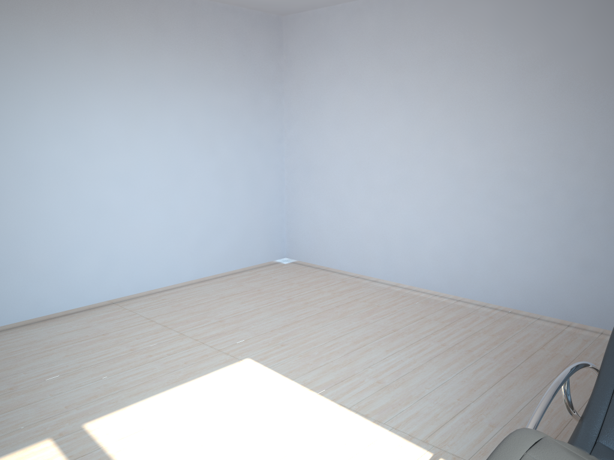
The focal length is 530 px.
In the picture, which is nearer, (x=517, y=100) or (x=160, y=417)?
(x=160, y=417)

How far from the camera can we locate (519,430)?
164 centimetres

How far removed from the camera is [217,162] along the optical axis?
5.78 metres

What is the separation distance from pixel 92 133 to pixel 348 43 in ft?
9.00

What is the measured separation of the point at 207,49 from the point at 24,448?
4098 millimetres

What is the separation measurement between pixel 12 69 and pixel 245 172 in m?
2.55

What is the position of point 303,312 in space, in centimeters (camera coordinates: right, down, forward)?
(-3, 75, 480)

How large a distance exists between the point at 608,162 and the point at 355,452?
2.99 meters

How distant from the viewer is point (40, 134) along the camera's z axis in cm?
442

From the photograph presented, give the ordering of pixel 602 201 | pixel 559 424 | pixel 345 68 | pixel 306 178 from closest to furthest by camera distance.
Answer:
pixel 559 424
pixel 602 201
pixel 345 68
pixel 306 178

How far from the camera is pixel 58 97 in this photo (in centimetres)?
449

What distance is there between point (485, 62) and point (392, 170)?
4.47ft

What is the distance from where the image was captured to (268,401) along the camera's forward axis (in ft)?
10.6

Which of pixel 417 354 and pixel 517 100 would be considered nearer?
pixel 417 354

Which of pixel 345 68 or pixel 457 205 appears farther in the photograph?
pixel 345 68

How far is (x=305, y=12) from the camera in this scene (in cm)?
596

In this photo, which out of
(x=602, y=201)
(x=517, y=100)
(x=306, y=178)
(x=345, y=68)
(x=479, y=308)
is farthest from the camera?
(x=306, y=178)

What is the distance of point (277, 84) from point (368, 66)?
1.26 meters

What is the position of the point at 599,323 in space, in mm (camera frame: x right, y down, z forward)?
(2358, 757, 4289)

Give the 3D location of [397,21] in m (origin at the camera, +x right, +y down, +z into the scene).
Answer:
(0.88, -2.03, 5.17)

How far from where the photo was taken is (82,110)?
4647 millimetres

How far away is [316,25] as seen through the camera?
5.88m

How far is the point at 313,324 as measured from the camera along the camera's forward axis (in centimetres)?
450
